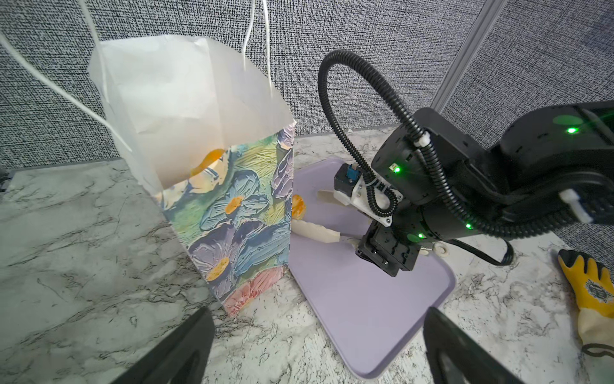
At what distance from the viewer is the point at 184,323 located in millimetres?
82

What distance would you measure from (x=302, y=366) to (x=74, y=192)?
1.653 feet

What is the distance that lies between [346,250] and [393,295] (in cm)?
10.7

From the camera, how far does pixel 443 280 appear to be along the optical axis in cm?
40.7

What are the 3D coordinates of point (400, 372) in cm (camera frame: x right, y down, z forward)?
(12.1, 23.7, 30.8)

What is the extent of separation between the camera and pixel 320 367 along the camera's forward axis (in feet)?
0.973

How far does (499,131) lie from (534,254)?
37.4 cm

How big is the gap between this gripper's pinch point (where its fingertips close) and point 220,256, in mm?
144

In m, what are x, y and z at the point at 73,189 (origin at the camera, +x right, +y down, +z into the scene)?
(-0.461, -0.014, 0.404)

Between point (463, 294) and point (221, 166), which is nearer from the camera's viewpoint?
point (221, 166)

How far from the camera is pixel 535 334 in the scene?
374mm

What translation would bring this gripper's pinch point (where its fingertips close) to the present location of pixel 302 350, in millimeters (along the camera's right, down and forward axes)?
(-20, 154, 211)

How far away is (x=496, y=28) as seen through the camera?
2.074 ft

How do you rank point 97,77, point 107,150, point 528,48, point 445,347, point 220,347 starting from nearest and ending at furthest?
1. point 445,347
2. point 97,77
3. point 220,347
4. point 107,150
5. point 528,48

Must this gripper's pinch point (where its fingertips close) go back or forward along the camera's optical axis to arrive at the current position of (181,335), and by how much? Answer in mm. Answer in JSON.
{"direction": "back", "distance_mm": 18}

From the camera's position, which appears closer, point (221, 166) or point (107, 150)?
point (221, 166)

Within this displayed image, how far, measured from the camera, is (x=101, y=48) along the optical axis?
20.7 centimetres

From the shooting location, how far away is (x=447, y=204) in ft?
0.607

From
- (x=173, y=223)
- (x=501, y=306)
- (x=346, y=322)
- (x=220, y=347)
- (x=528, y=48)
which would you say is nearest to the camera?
(x=173, y=223)

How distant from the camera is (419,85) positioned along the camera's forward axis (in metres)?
0.738

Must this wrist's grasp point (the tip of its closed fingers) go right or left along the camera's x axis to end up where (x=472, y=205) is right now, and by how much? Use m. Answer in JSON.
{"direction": "right", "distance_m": 0.137}

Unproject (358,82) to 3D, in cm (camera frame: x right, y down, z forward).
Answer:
(12.6, -31.9, 63.4)

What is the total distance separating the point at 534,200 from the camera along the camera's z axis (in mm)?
149

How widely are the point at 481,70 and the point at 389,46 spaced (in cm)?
33.8

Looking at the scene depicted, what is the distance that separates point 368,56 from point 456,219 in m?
0.550

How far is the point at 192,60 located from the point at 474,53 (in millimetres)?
829

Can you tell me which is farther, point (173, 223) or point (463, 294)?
point (463, 294)
